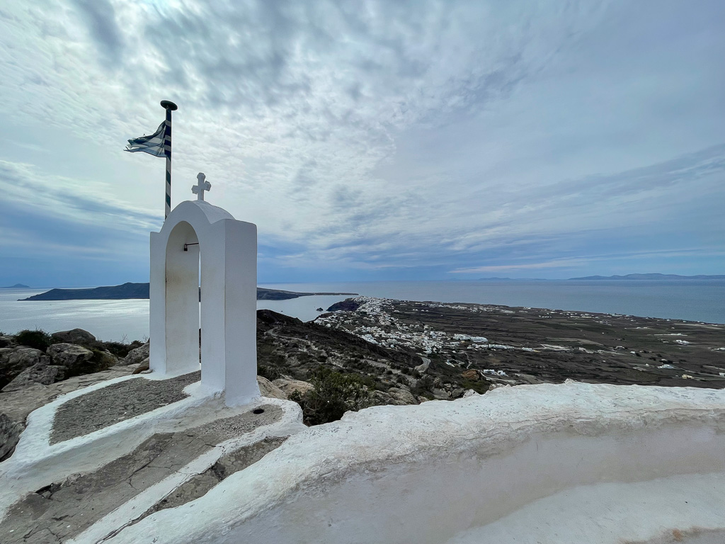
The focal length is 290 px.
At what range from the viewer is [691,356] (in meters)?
23.5

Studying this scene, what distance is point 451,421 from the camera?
2.42 meters

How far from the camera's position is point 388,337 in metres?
28.6

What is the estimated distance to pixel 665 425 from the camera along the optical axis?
8.20 feet

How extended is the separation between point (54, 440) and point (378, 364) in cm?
1425

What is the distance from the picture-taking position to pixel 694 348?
25641 millimetres

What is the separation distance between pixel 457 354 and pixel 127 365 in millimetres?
21353

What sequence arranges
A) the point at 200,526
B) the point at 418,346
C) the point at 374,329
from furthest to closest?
the point at 374,329 > the point at 418,346 > the point at 200,526

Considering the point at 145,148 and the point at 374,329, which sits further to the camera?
the point at 374,329

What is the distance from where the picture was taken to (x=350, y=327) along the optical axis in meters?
32.7

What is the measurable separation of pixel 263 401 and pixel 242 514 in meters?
2.54

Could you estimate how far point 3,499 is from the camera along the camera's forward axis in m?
2.43

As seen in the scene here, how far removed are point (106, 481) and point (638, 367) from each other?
28.8 m

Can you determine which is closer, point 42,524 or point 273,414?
point 42,524

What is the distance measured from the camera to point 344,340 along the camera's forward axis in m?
21.8

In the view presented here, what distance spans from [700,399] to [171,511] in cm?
436

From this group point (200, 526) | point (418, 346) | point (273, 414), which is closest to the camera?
point (200, 526)

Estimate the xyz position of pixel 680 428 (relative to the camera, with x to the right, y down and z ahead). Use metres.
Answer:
(2.73, 1.35, 2.51)

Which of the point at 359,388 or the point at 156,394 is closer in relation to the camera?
the point at 156,394

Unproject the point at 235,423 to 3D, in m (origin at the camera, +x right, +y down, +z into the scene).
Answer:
(-1.49, 1.78, 3.43)

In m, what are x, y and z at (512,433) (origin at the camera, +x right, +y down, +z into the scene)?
(1.18, 1.27, 2.30)

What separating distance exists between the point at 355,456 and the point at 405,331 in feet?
107

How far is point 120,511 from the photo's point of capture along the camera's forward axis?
7.29 feet
